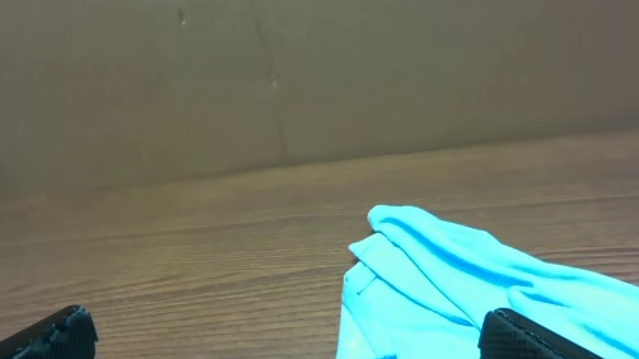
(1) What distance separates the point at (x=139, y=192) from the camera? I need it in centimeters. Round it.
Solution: 64 centimeters
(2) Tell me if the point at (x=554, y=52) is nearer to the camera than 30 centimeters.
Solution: No
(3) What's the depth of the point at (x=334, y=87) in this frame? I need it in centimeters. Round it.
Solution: 59 centimeters
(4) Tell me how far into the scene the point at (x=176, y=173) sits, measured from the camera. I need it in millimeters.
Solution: 668 millimeters
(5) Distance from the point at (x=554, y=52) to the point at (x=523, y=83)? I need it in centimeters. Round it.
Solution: 5 centimeters
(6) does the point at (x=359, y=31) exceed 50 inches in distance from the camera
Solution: No
